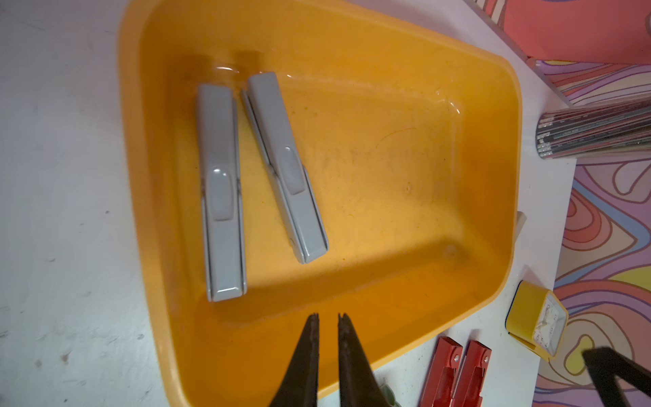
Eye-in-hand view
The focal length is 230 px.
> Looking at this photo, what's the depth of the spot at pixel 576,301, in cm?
Somewhere near 53.1 cm.
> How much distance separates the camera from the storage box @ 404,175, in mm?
271 mm from the camera.
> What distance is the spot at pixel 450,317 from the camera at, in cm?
The spot at pixel 450,317 sits about 23.2 cm away.
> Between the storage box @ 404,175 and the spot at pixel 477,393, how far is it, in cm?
The distance is about 35.9 cm.
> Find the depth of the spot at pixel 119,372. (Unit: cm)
Estimated at 16.4 cm.
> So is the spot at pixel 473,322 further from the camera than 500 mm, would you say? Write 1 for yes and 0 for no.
0
